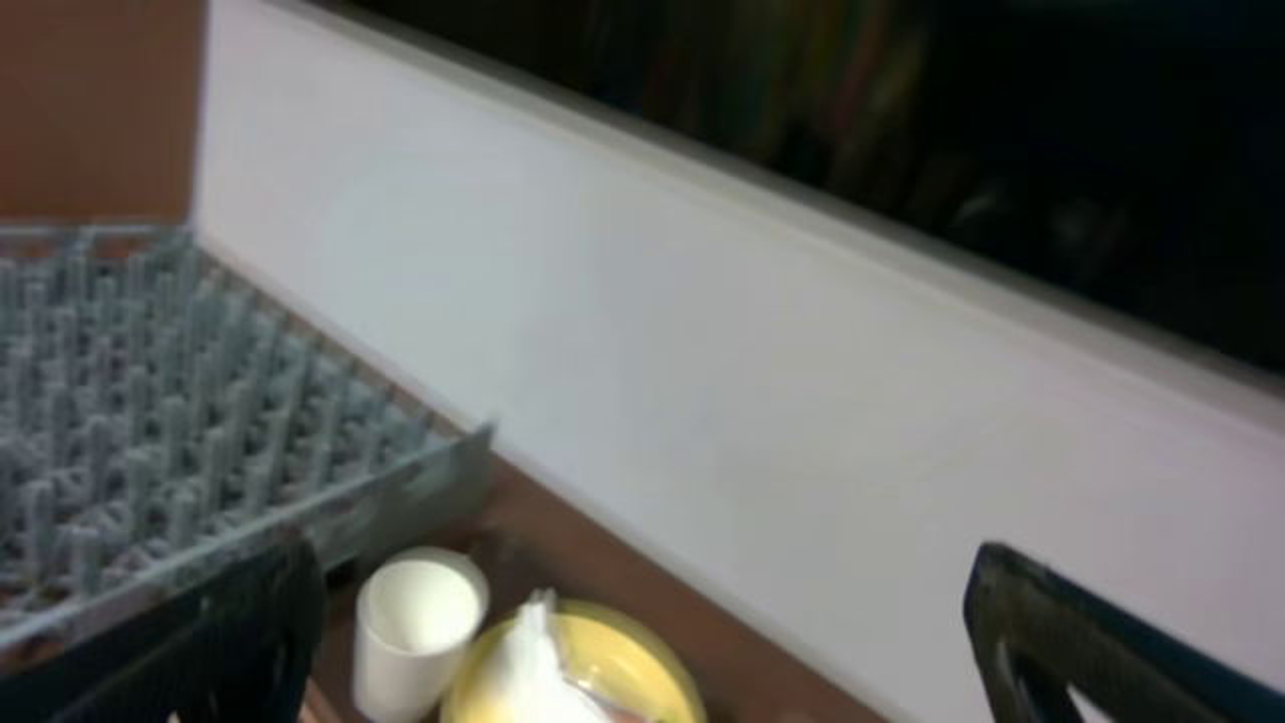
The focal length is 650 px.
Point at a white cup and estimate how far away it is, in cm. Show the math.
Location: (422, 599)
Edges: (356, 608), (463, 659)
Apparent span = √((463 - 356)² + (659 - 608)²) = 119 px
Actual span ≈ 7.4 cm
Depth = focal length · actual span / apparent span = 650 · 7.4 / 119 = 40.4 cm
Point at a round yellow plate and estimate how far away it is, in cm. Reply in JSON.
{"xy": [623, 661], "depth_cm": 52.7}
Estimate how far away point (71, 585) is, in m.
0.426
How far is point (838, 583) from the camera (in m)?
0.584
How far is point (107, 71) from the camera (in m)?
0.782
